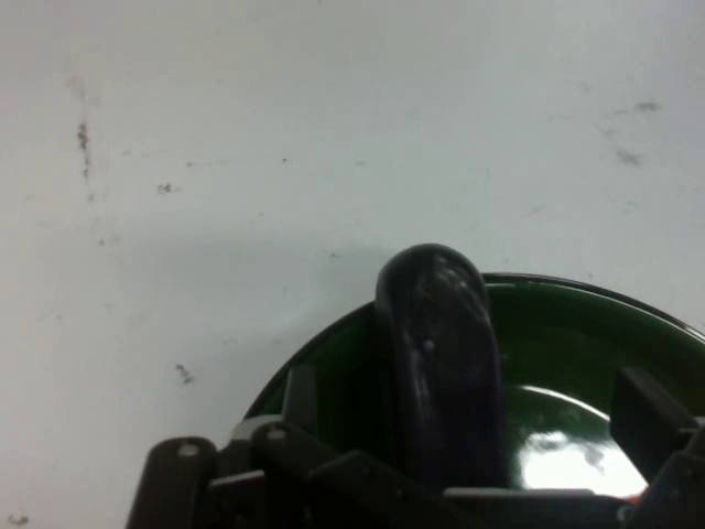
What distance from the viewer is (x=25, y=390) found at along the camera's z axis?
280mm

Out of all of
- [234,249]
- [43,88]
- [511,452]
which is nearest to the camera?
[511,452]

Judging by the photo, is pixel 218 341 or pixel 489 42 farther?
pixel 489 42

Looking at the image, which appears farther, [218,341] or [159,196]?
[159,196]

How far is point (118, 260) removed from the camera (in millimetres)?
313

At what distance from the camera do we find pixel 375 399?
0.26 m

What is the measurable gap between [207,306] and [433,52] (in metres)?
0.20

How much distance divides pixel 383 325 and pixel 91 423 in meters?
0.13

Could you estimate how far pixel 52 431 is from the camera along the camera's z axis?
10.67 inches

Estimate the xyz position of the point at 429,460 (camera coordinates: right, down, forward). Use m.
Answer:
(0.024, 0.063, 0.214)

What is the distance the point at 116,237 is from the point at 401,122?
0.16m

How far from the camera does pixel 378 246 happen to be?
31.7 centimetres

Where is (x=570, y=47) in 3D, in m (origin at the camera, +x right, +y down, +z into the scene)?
(0.125, -0.124, 0.387)

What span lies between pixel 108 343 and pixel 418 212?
0.15 metres

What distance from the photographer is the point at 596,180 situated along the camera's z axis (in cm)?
33.7

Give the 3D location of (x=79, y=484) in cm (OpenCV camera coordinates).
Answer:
(-10.6, 8.5, 26.0)

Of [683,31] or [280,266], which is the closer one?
[280,266]

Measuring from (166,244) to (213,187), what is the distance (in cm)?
3.8

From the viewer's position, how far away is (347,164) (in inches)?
13.51

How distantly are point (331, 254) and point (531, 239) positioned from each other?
96mm

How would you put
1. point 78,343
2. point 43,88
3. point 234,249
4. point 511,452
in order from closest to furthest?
1. point 511,452
2. point 78,343
3. point 234,249
4. point 43,88

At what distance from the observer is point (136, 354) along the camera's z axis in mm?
288

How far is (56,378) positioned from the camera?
0.28 m
